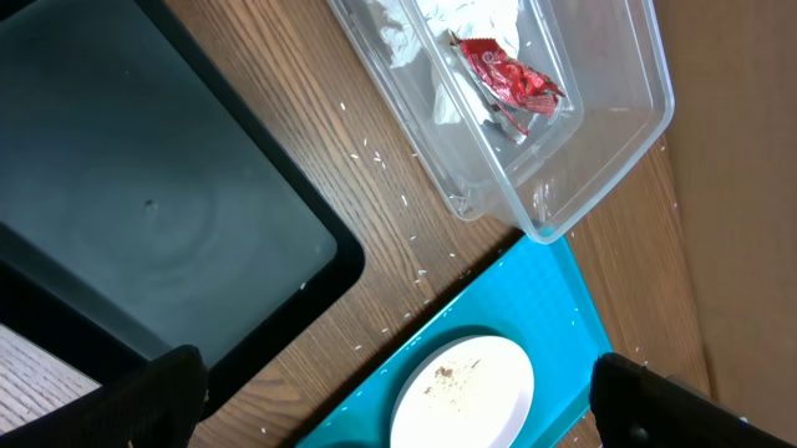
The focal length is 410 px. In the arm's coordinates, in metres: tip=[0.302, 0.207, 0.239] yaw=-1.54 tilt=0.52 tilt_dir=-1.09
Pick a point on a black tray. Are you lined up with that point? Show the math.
Black tray: at (47, 296)
Spot straight below the gripper: (250, 200)
Error right in the picture ≈ -0.132 m
Error up in the picture ≈ -0.055 m
Picture right, in the arm's axes = (cos(yaw), sin(yaw)) = (cos(-1.54), sin(-1.54)) = (0.031, -1.000)
Picture up, in the arm's axes = (-sin(yaw), cos(yaw)) = (1.000, 0.031)
Move = error right × picture right + error up × picture up = -0.132 × (0.031, -1.000) + (-0.055) × (1.000, 0.031) = (-0.059, 0.130) m
New position = tip + move = (0.302, 0.207) + (-0.059, 0.130) = (0.243, 0.337) m
Distance to move = √((-0.059)² + 0.130²) = 0.143 m
Lined up (within 0.02 m)? 0.143 ≥ 0.02, so no
